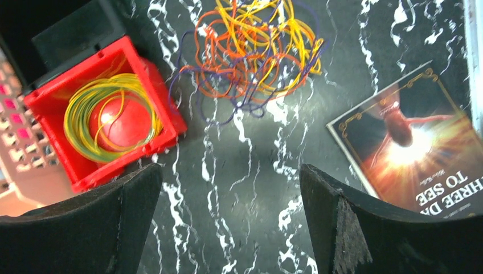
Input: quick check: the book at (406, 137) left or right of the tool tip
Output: right
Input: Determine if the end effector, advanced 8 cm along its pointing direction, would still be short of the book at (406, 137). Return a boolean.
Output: true
